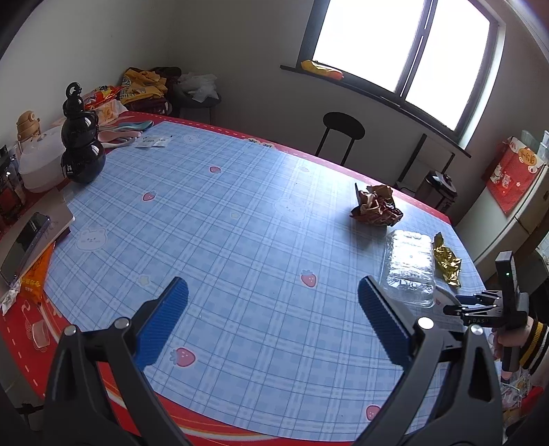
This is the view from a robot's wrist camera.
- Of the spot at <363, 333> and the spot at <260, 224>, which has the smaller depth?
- The spot at <363, 333>
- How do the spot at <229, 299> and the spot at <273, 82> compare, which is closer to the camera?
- The spot at <229, 299>
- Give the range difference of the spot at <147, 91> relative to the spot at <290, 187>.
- 0.240 m
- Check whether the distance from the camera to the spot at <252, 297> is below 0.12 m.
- No
